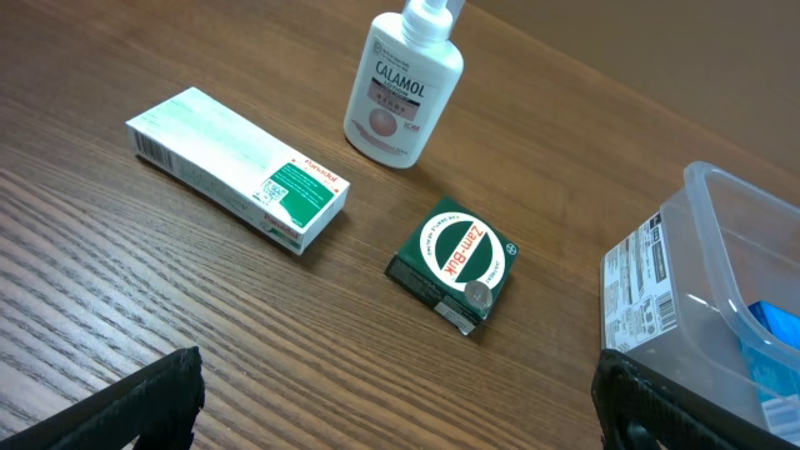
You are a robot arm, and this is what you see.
In terms of the image's left and right, which way does the green Zam-Buk box seen at column 451, row 264 go to reach the white-and-green carton seen at column 193, row 136?
1) right
2) left
=> 2) left
The white-and-green carton seen at column 193, row 136 doesn't move. Which way, right or left, does the Calamol bottle need to travel in the image to reach it?
1) right
2) left
=> 2) left
robot gripper, reach the white-and-green carton seen at column 193, row 136: which vertical image direction?
1) down
2) up
=> 2) up
Going by the picture alone, is the green Zam-Buk box seen at column 451, row 264 up or down from the white-and-green carton seen at column 193, row 136? Pick one.
1) up
2) down
=> 2) down
Picture-wise, is the white-and-green carton seen at column 193, row 136 up or down from the Calamol bottle?
1) up
2) down
=> 2) down
